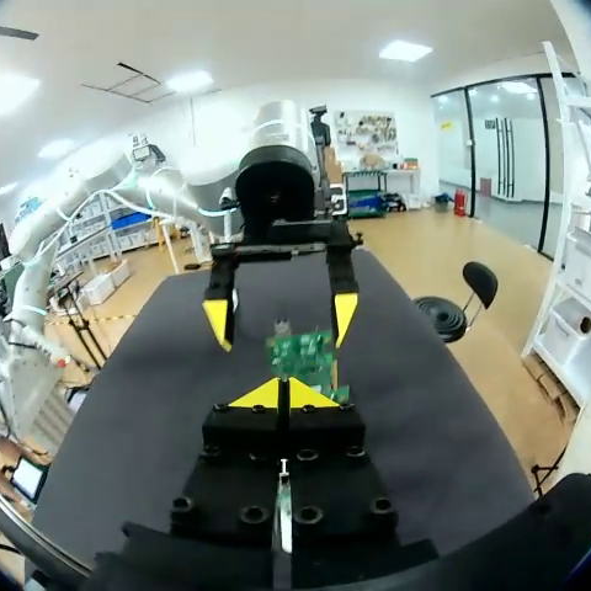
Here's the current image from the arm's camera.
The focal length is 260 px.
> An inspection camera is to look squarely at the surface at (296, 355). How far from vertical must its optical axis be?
90 deg
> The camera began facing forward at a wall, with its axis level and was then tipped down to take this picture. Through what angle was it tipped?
30 deg
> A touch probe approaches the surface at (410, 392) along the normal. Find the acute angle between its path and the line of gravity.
0 deg
